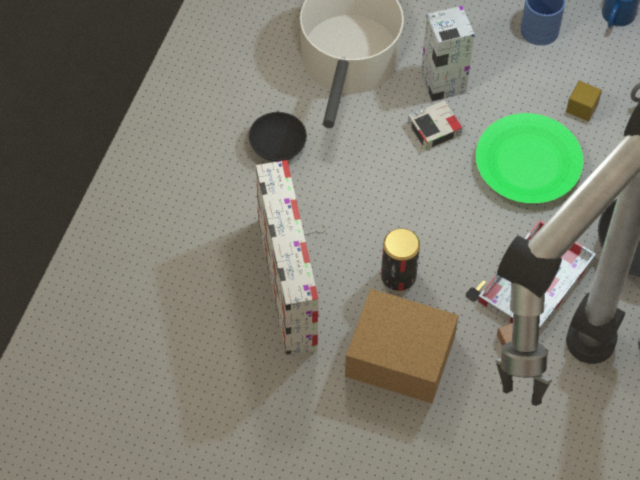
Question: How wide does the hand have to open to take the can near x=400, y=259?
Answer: 0.06m.

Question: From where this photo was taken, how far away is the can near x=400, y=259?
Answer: 3.12m.

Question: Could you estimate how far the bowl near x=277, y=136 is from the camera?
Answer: 3.39m.

